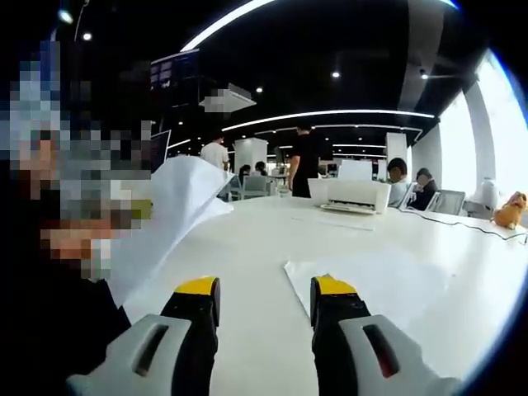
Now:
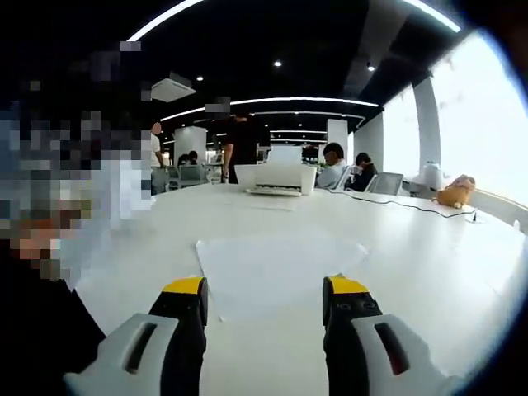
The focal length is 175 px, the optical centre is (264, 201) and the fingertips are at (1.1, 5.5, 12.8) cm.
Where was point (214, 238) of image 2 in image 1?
[302, 258]
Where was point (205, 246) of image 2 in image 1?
[295, 266]
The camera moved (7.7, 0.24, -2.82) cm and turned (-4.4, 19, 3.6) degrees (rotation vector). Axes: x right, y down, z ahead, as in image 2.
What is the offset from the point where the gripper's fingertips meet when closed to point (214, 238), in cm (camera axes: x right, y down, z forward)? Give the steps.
In image 1: (302, 258)
Lens distortion: too large to triangulate
Estimated depth ≈ 35.5 cm
Right of the camera ≈ -10.7 cm
Down from the camera ≈ 8.1 cm
Offset = (right, down, depth) - fingertips = (-10.7, 8.1, 35.5) - (1.1, 5.5, 12.8) = (-11.8, 2.6, 22.7) cm
Is that point where the fingertips would close? no
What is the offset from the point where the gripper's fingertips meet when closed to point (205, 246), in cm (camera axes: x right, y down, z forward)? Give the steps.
In image 1: (295, 266)
Lens distortion: too large to triangulate
Estimated depth ≈ 31.8 cm
Right of the camera ≈ -11.4 cm
Down from the camera ≈ 8.8 cm
Offset = (right, down, depth) - fingertips = (-11.4, 8.8, 31.8) - (1.1, 5.5, 12.8) = (-12.5, 3.3, 19.0) cm
Is that point where the fingertips would close? no
